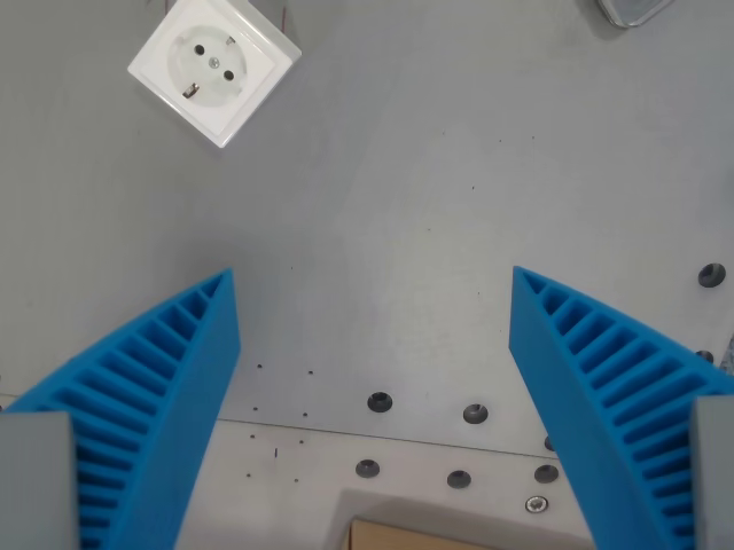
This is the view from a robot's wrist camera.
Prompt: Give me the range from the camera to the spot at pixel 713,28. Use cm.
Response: 39.6

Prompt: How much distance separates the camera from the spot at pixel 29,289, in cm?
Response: 46.1

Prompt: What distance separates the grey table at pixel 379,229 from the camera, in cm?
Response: 44.8

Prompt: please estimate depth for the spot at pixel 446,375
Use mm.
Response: 495

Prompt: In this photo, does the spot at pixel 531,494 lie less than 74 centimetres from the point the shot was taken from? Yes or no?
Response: Yes

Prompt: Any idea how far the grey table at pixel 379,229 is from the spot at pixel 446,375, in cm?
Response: 12.2

